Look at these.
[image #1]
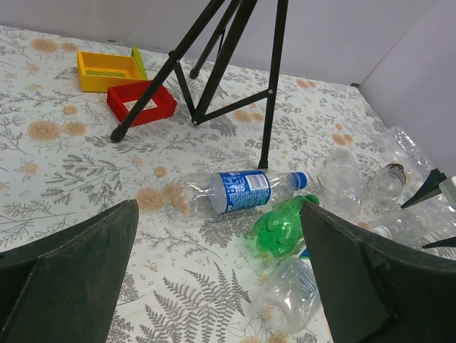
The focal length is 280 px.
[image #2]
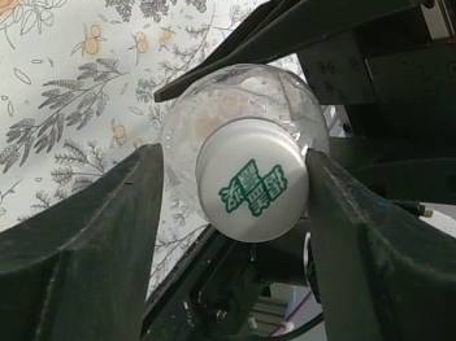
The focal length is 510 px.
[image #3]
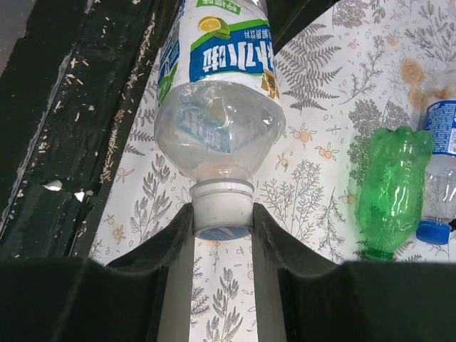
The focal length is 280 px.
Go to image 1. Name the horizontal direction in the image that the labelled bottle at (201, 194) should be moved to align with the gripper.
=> right
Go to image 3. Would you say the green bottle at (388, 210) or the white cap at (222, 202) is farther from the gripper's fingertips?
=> the green bottle
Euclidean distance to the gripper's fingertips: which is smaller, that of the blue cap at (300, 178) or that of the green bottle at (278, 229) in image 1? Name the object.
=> the green bottle
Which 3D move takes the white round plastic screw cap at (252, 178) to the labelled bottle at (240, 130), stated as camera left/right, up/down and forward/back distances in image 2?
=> 0.3 centimeters left, 1.2 centimeters up, 0.2 centimeters forward
